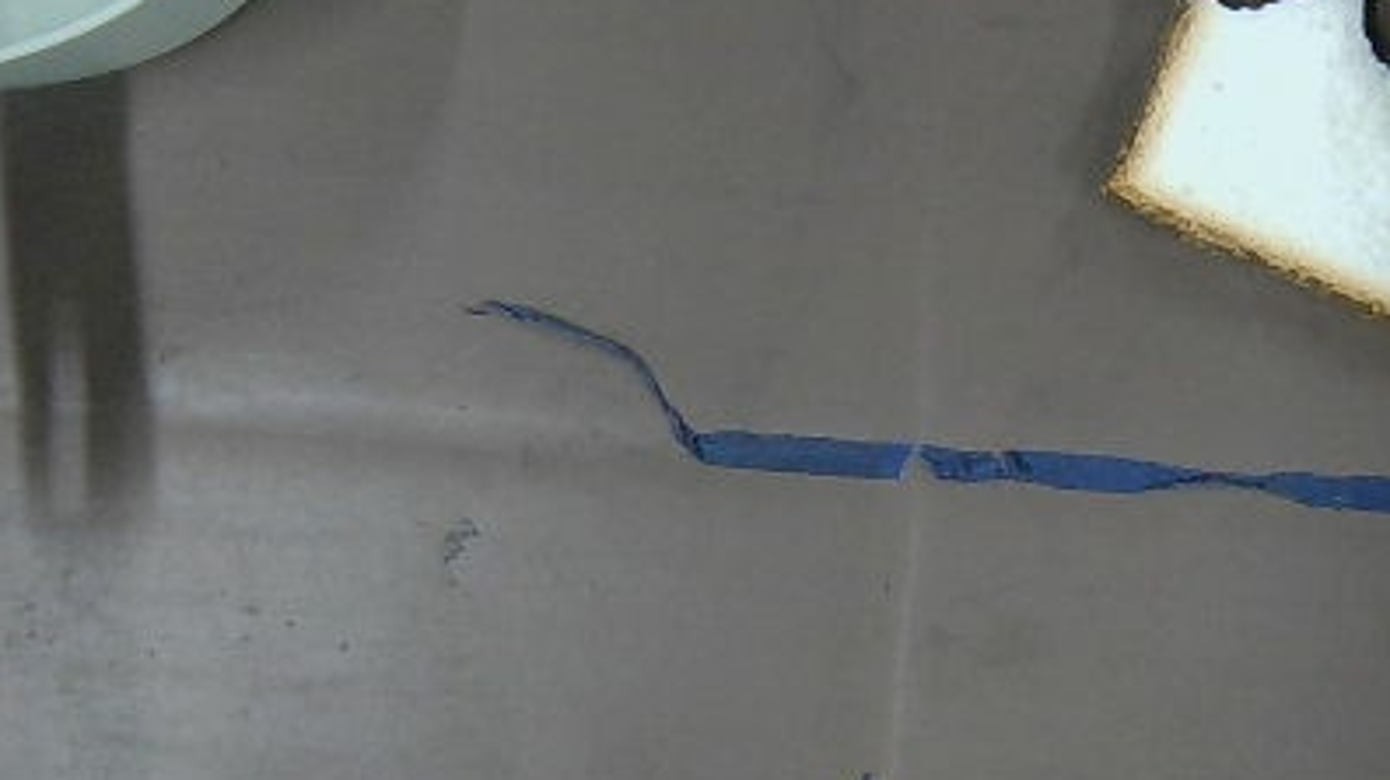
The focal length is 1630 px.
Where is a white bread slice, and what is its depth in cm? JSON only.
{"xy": [1283, 148], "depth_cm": 43.0}
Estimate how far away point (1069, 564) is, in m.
0.451
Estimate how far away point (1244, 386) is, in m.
0.450
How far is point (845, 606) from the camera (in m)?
0.449
